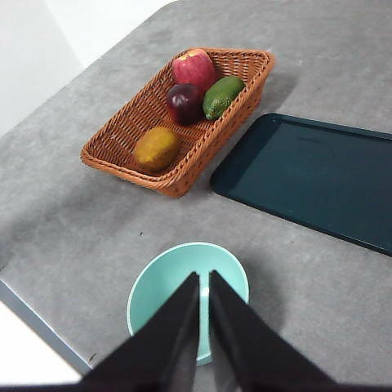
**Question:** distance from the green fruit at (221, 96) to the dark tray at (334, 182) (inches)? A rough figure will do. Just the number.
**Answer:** 8

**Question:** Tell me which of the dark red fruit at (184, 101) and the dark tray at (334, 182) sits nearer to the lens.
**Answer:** dark tray

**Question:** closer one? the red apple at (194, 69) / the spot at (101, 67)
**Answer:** red apple at (194, 69)

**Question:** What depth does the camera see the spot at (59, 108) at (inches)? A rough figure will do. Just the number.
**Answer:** 31

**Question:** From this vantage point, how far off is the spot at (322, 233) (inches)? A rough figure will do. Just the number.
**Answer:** 16

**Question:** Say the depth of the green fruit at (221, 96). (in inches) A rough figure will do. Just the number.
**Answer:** 21

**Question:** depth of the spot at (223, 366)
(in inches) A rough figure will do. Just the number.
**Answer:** 4

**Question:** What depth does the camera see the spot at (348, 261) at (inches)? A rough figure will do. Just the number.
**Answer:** 15

